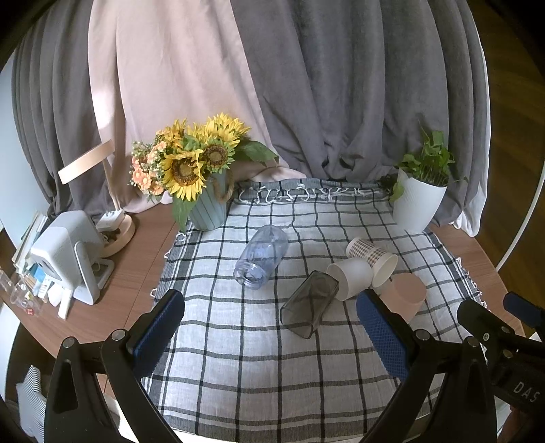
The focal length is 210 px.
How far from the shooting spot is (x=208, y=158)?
348mm

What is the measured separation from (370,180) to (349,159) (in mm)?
87

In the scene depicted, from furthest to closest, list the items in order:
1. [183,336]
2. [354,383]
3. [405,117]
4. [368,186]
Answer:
[368,186]
[405,117]
[183,336]
[354,383]

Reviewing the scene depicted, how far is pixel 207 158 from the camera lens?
347 millimetres

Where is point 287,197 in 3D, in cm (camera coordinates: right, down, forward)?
(4.1, -9.7, 58.4)

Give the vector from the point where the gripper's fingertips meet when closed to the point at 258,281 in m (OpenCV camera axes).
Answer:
(-0.027, 0.060, 0.262)

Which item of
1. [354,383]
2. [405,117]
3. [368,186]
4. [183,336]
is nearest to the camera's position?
[354,383]

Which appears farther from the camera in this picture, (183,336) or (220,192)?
(220,192)

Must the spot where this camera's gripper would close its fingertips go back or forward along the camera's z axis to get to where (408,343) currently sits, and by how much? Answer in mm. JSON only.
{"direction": "back", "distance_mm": 68}

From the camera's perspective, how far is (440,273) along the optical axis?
345 millimetres

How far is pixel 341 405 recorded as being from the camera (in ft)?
0.69

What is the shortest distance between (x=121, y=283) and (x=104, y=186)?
0.38 m

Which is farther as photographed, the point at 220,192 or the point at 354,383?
the point at 220,192

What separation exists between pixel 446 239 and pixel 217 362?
0.59 metres

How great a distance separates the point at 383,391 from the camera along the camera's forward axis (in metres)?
0.21

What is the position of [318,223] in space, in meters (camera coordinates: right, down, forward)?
(0.117, -0.022, 0.523)

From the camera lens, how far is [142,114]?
1.538 feet

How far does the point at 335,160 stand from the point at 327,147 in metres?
0.04

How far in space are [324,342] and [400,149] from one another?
1.612 feet

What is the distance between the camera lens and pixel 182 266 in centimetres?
44.9

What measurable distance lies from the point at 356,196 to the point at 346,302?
33.2cm

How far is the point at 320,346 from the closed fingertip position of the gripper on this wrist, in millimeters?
231

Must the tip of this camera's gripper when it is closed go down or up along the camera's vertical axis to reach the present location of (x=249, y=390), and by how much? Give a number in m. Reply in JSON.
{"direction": "down", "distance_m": 0.199}

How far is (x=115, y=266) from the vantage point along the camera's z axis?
0.46m

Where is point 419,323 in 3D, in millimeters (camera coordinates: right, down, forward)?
(261, 162, 280)

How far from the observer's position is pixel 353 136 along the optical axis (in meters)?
0.46
